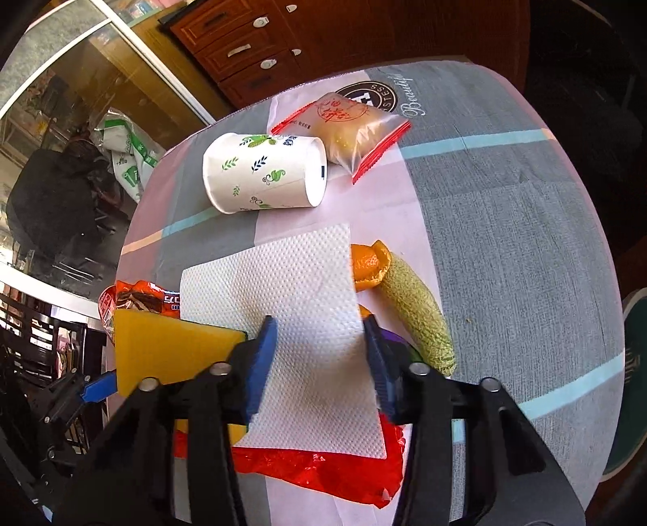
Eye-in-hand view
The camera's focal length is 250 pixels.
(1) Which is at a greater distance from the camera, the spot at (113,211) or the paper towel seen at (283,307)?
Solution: spot at (113,211)
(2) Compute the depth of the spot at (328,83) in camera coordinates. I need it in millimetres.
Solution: 258
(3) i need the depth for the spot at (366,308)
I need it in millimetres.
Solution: 156
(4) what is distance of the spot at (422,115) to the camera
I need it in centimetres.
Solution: 19.3
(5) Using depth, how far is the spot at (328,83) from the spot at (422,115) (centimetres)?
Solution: 13.9
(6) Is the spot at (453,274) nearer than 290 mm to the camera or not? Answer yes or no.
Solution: Yes
